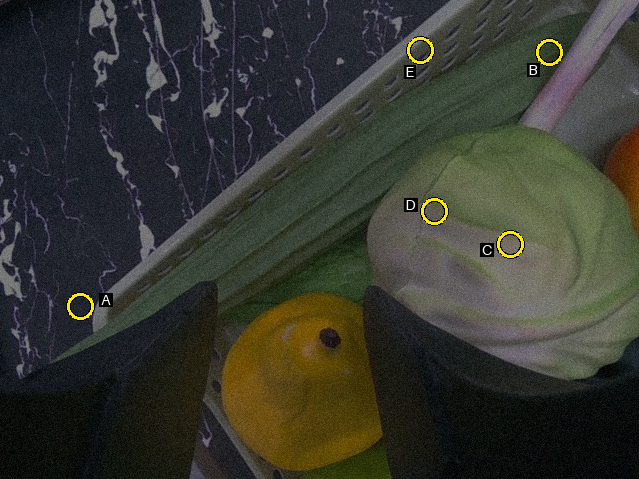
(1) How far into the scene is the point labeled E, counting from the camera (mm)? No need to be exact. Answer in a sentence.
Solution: Along the camera's viewing axis, the point labeled E is 168mm out.
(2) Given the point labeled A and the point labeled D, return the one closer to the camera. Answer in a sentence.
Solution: Looking at the point labeled A and the point labeled D, the camera sits closer to the point labeled D.
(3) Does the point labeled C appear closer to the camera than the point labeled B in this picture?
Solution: yes
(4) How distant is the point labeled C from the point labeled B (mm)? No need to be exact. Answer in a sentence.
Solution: In the real scene, the point labeled B and the point labeled C are separated by 110mm, point to point.
